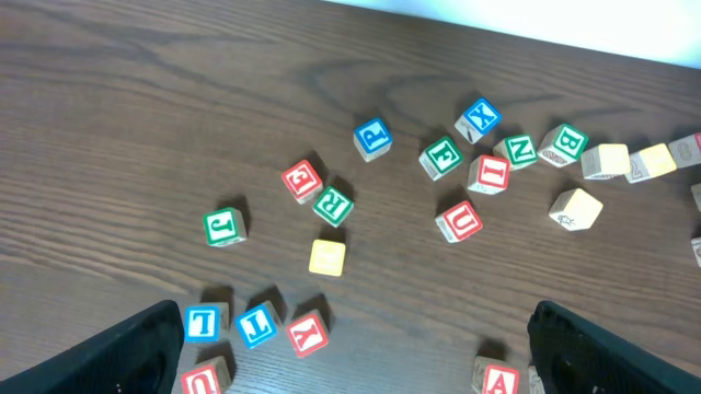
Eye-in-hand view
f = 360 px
Imagine looking back at the camera from the far side of the scene. Would the green-edged block near column 332, row 207 be on your left or right compared to the blue block near column 203, row 316?
left

In a mirrored copy of this image, which would be further left, the blue block near column 203, row 316 or the green-edged block near column 332, row 207?
the green-edged block

